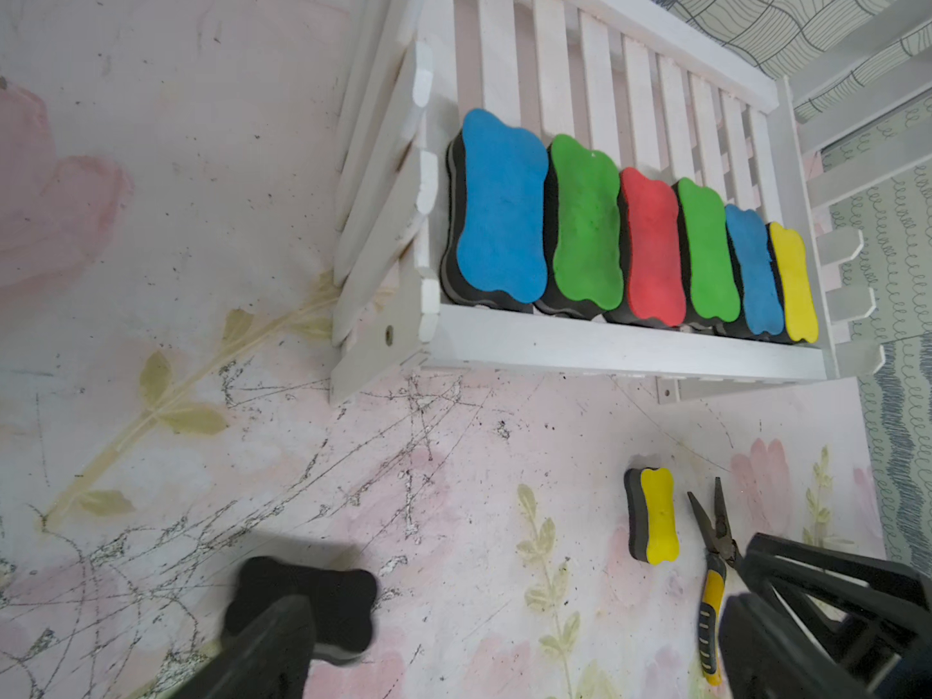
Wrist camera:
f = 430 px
Relative to where the jaws point in the wrist view, the red-topped eraser @ column 655, row 303 is 2.6 cm up.
Relative to the jaws, the side-to-side position of the red-topped eraser @ column 655, row 303 is 6.3 cm to the right.
Ignoring sideways offset, the red-topped eraser @ column 655, row 303 is ahead of the fingertips along the gripper's axis by 12.8 cm.
